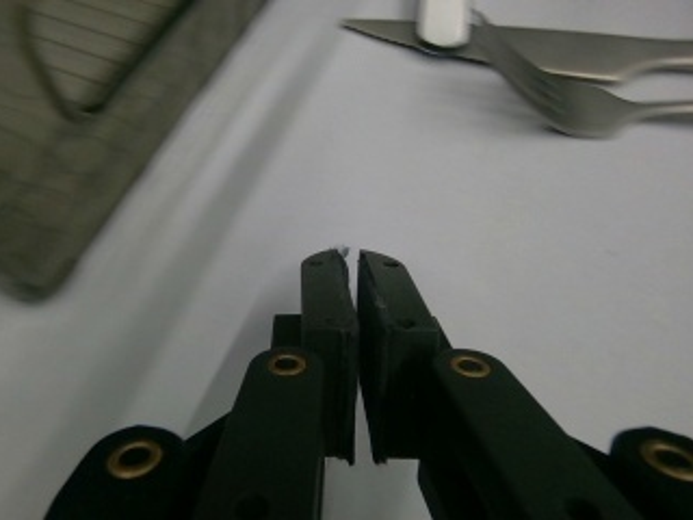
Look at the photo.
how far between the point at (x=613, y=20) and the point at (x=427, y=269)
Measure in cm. ~13.3 centimeters
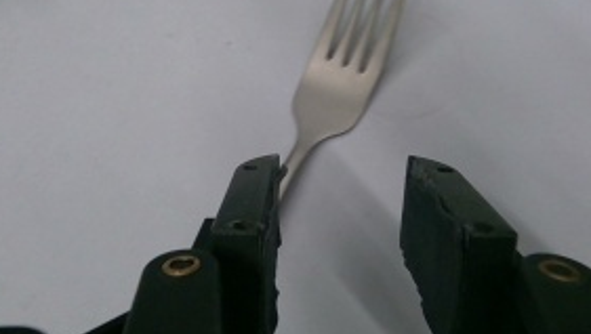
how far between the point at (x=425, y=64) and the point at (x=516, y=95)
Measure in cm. ~3.0 centimeters
